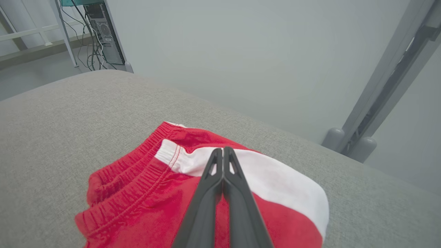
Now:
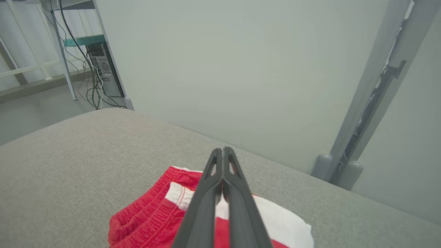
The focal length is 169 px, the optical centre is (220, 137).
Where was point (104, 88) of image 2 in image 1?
[105, 54]
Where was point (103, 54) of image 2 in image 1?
[102, 16]
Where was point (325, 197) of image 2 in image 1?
[339, 168]
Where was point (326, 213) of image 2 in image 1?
[340, 183]
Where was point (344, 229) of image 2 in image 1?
[360, 202]
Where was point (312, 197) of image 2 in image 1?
[324, 167]
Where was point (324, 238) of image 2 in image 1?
[337, 210]
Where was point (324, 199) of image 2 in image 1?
[338, 169]
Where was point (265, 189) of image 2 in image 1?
[272, 155]
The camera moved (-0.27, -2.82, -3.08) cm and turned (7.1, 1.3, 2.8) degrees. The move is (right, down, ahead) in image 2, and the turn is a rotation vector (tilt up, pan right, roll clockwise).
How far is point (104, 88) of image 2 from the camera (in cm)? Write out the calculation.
Same point in image 1: (105, 54)
Lens distortion: small
With the camera's turn undone = (105, 54) rotated by (-7.1, -1.3, -2.8) degrees = (102, 83)
Shift in y = 83 − 88 = -5 px, too small to triangulate
Depth by eye ≈ 120.9 cm
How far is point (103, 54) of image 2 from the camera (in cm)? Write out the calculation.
Same point in image 1: (102, 16)
Lens distortion: too large to triangulate
Depth by eye ≈ 108.0 cm
